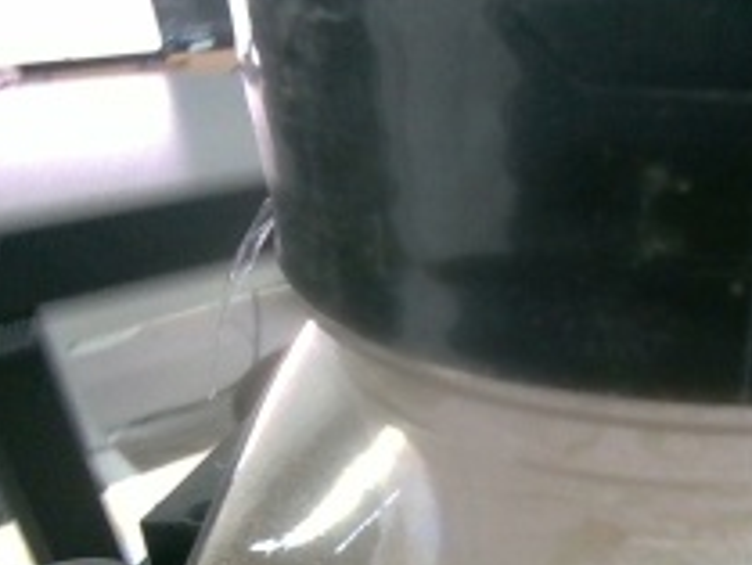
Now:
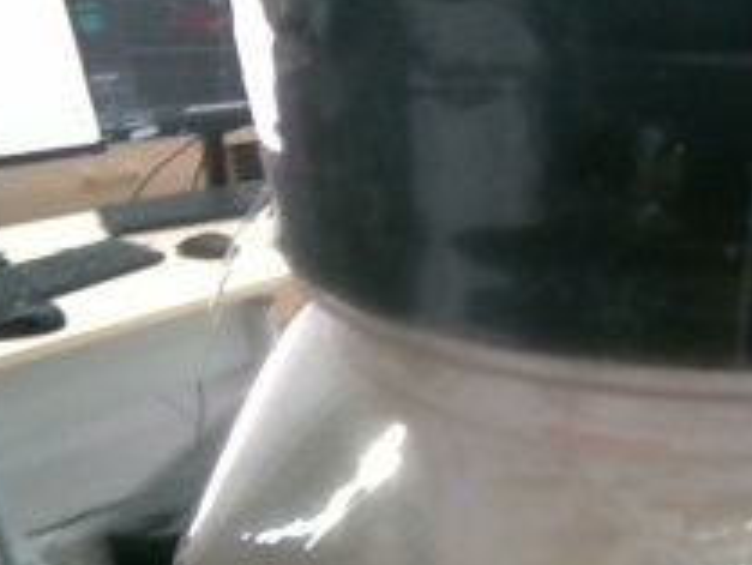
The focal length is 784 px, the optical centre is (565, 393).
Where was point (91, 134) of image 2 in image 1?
[154, 43]
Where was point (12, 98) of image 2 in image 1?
[83, 5]
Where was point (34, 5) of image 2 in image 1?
out of view
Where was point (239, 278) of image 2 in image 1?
hidden
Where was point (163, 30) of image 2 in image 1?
out of view
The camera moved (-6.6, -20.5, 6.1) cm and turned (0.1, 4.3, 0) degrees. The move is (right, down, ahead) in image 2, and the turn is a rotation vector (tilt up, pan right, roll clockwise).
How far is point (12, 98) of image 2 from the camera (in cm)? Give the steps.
Match in image 1: (83, 5)
Lens distortion: small
With the camera's turn undone = (83, 5) rotated by (-0.1, -4.3, 0) degrees = (-2, -13)
Disparity in y = -13 − 98 = -111 px
Pixels from centre = -13 − 393 = -406 px
Depth = (focal length × move down − pixels from centre × move ahead) ÷ disparity = (784 × (-20.5) − (-406) × 6.1) ÷ (-111) = (-16072 − (-2476.6)) ÷ (-111) = -13595.4 ÷ (-111) = 122.5 cm
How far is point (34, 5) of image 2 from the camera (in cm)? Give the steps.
Match in image 1: out of view, so can't triangulate
Depth ≈ 118.7 cm
